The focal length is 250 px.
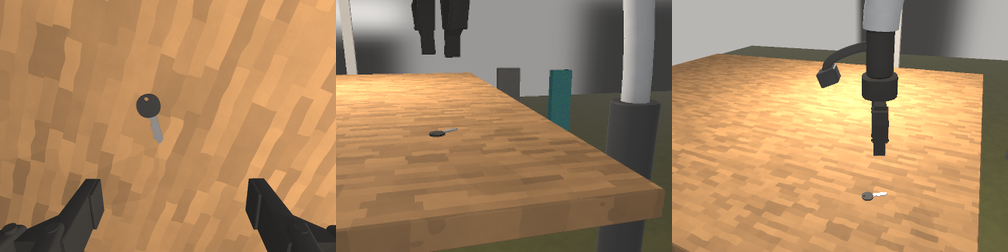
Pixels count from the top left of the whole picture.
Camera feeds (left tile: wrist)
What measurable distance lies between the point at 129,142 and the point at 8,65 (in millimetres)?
123

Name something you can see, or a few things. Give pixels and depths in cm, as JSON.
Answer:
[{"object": "key", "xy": [151, 113], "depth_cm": 22.0}]

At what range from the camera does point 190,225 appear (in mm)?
266

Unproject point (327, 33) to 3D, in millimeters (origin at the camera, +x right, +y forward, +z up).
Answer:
(129, 199, 75)

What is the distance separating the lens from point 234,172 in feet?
0.800

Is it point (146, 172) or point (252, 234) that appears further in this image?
point (252, 234)

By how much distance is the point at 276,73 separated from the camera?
0.210 meters

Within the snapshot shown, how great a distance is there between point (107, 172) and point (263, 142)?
154mm

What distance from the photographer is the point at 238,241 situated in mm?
273

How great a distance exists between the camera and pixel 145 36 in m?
0.201

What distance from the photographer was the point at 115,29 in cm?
19.9

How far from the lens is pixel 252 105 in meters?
0.220

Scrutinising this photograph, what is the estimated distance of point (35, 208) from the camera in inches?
10.25

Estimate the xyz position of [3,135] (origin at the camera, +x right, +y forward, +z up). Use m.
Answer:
(-0.155, 0.232, -0.009)

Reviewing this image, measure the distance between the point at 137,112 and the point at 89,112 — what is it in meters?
0.044

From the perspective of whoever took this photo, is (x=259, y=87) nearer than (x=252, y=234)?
Yes

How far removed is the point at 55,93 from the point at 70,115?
0.076 ft

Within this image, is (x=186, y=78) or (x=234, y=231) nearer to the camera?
(x=186, y=78)
